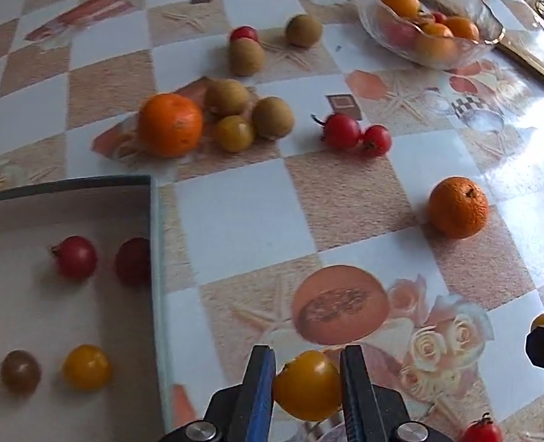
- how far away is the point at <135, 321> from the point at <354, 228>
I need it in centimeters. A rough figure will do.
- About 13 cm.
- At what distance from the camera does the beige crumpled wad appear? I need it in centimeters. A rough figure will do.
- I can't find the beige crumpled wad in this picture.
- Is a yellow tomato visible? Return a boolean.
- True
- Where in the image do you see a white tray, and how far from the camera (in centimeters)?
- <6, 211>, 18 cm
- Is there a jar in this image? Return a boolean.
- False
